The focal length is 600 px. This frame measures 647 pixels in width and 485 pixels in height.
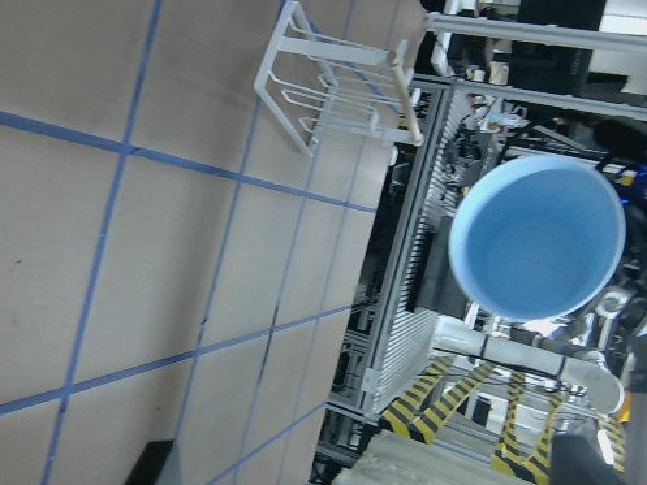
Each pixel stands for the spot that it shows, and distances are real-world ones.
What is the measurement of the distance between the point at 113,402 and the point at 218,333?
0.695ft

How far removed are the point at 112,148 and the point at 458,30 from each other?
106.9 cm

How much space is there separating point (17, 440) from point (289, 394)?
2.351ft

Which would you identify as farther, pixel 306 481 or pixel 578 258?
pixel 306 481

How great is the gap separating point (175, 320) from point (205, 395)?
0.574 ft

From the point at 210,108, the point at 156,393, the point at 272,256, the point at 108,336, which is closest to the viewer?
the point at 108,336

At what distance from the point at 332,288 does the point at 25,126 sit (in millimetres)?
891

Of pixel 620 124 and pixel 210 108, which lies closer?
pixel 620 124

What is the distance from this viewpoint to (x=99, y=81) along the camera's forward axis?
1.697 feet

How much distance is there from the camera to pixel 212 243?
77.4 cm

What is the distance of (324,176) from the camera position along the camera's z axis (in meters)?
1.081

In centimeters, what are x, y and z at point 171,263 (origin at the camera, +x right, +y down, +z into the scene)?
(-17.6, 2.4, 69.5)

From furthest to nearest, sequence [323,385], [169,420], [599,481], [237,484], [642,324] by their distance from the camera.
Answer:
[323,385]
[237,484]
[169,420]
[642,324]
[599,481]

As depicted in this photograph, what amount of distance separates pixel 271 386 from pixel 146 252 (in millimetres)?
528

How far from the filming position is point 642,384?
572 millimetres

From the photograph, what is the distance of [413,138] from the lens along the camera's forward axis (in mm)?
914

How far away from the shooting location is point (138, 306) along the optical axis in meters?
0.656

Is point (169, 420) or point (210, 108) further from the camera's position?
point (169, 420)

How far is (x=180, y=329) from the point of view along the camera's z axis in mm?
752

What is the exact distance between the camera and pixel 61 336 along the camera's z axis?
1.824ft

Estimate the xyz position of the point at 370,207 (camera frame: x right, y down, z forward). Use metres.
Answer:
(0.108, -0.082, 1.401)

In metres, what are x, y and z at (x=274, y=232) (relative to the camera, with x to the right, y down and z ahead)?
(-0.077, -0.016, 0.938)

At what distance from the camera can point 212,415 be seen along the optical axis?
904 millimetres
